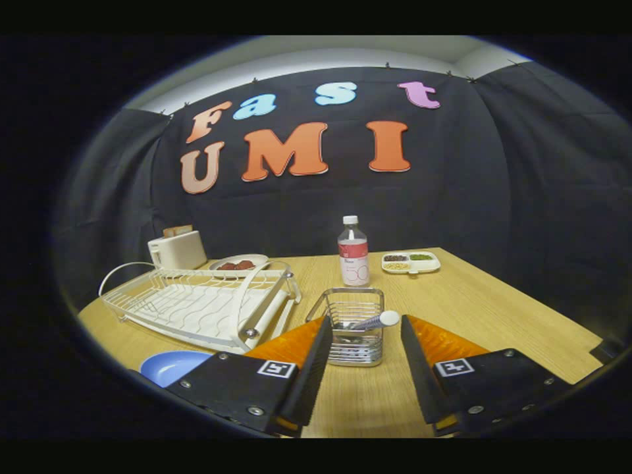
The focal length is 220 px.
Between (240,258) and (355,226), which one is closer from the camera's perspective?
(355,226)

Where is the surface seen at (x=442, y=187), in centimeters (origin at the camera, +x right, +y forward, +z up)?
(43.5, 64.9, 21.0)

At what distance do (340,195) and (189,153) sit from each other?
739 mm

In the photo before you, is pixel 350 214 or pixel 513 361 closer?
pixel 513 361

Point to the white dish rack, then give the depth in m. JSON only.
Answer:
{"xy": [195, 306], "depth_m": 0.401}

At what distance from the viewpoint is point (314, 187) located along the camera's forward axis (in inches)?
28.61

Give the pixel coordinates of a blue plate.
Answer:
(172, 365)

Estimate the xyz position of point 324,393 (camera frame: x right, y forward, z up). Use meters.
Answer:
(-0.003, 0.186, -0.204)

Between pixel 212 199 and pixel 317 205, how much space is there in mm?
449

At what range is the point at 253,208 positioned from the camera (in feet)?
2.568

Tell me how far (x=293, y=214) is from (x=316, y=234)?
116mm

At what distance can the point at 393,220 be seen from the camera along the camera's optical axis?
0.706m

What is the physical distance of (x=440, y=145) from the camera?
615mm

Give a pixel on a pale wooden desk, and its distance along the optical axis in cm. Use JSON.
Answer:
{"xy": [492, 309], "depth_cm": 26.5}

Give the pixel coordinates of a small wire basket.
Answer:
(351, 320)

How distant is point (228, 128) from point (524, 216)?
1.237 meters

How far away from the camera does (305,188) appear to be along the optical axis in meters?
0.732

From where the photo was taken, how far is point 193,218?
0.852 meters

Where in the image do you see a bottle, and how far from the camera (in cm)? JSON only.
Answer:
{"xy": [354, 251], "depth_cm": 41.9}

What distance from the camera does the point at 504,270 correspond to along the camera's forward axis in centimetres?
63.9

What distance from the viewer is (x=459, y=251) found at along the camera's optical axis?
2.232 ft

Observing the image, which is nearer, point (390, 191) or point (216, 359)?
point (216, 359)
